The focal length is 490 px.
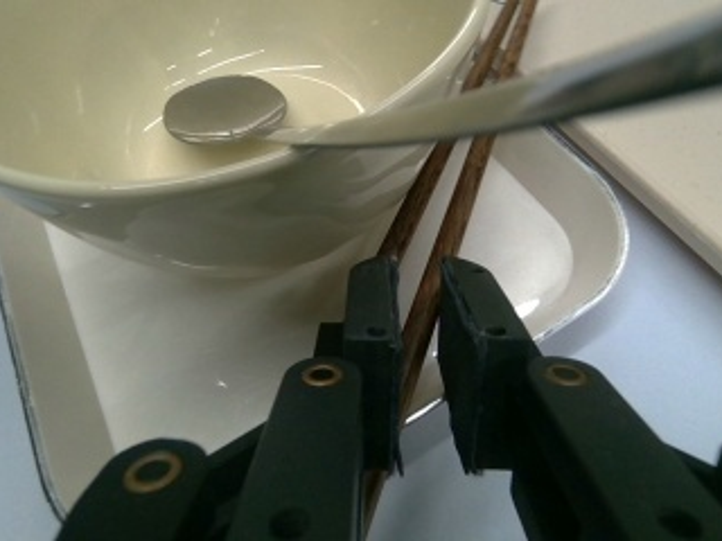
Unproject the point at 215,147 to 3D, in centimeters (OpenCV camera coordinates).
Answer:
(-4.3, -3.7, 14.6)

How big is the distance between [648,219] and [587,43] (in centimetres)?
8.0

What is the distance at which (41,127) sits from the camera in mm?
122

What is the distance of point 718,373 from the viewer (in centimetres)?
12.0

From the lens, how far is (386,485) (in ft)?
0.369

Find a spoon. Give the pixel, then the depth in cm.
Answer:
(226, 109), 14.7 cm

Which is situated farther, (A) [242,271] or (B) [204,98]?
(B) [204,98]

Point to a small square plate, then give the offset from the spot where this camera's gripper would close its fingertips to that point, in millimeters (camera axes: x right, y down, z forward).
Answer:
(520,242), offset (35, -16, 28)

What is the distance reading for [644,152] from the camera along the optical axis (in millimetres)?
154

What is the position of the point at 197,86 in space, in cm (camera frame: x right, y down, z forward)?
(-5.1, -5.8, 15.4)

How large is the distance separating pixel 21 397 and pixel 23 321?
2.0 cm

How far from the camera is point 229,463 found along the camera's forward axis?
0.062 meters

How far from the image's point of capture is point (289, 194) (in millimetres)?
82

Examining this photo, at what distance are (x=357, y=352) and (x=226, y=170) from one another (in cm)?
3.4

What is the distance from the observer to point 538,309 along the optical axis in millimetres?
130

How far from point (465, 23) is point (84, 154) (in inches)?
4.12

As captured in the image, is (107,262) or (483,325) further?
(107,262)

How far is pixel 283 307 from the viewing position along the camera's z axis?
0.135 metres

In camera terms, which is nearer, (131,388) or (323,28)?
(131,388)
